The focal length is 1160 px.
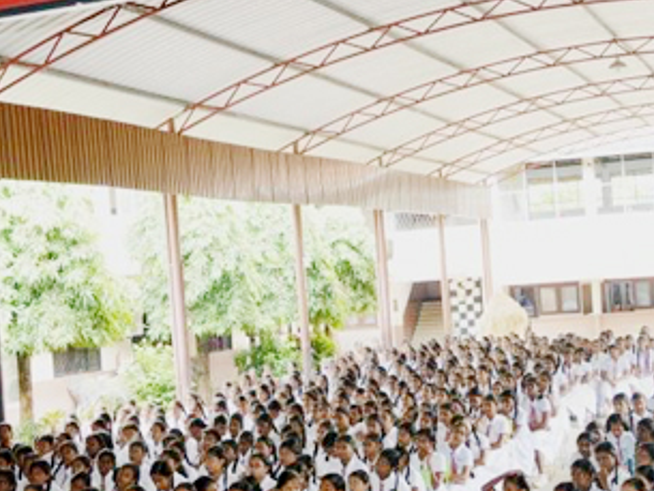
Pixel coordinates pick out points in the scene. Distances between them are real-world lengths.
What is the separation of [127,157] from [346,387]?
11.4ft

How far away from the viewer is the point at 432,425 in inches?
388

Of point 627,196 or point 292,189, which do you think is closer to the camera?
point 292,189

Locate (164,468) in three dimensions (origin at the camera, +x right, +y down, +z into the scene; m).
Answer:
(-1.06, 1.44, 7.45)

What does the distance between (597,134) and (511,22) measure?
1283cm

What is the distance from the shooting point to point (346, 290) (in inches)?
1032

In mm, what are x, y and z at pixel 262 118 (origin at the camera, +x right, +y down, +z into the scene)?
(-898, -1757, 16332)

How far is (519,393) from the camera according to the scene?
12469 mm

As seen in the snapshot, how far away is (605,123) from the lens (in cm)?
2462

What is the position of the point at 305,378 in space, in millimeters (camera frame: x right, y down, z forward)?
(-307, 1899, 16511)

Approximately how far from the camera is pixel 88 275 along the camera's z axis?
62.0 feet

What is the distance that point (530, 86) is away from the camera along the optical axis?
1909 centimetres

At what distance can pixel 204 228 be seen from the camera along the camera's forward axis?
73.6 ft

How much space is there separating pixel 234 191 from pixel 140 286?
8589 millimetres

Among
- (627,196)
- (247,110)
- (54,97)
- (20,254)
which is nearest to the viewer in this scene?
(54,97)

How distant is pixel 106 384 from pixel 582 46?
13380 millimetres

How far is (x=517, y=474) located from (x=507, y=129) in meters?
17.1

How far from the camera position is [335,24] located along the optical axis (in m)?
12.8

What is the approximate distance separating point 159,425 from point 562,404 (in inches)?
207

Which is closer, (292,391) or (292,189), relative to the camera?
(292,391)

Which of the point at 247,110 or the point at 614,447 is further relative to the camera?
the point at 247,110

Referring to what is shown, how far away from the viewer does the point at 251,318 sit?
22.3 metres

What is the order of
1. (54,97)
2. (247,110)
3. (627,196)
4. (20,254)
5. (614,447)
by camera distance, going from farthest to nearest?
(627,196)
(20,254)
(247,110)
(54,97)
(614,447)
